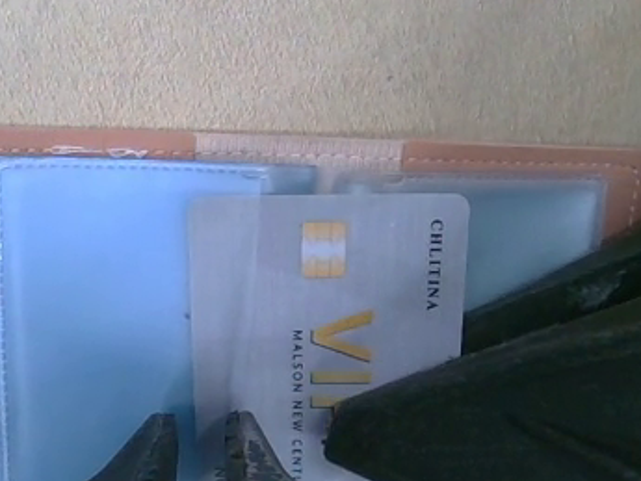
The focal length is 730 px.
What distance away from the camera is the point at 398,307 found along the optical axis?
147mm

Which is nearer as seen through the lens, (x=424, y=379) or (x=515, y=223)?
(x=424, y=379)

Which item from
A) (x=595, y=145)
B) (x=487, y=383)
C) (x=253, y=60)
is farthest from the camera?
(x=595, y=145)

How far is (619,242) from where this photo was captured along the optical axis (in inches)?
5.83

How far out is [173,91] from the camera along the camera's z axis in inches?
5.62

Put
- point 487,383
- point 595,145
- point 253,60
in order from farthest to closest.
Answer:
1. point 595,145
2. point 253,60
3. point 487,383

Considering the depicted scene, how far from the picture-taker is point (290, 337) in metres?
0.146

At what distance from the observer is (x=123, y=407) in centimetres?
14.4

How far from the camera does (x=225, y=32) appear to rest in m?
0.144

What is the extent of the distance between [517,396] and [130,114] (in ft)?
0.291

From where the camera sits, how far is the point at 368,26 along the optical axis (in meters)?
0.152

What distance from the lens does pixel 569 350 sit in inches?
4.74

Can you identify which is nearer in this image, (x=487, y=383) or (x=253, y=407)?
(x=487, y=383)

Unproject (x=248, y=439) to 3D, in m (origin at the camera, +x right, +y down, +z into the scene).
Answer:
(-0.012, 0.034, 0.120)

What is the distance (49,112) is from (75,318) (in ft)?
0.133

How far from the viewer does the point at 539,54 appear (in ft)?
0.539

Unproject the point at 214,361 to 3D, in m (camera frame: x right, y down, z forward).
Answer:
(-0.022, 0.025, 0.145)

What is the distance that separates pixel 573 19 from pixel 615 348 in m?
0.080

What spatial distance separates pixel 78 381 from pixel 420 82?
94mm

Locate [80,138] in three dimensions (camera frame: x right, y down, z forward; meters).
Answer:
(-0.047, -0.020, 0.139)

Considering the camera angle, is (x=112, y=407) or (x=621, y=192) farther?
(x=621, y=192)

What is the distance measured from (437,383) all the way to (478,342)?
24mm

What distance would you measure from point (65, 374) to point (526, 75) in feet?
0.382
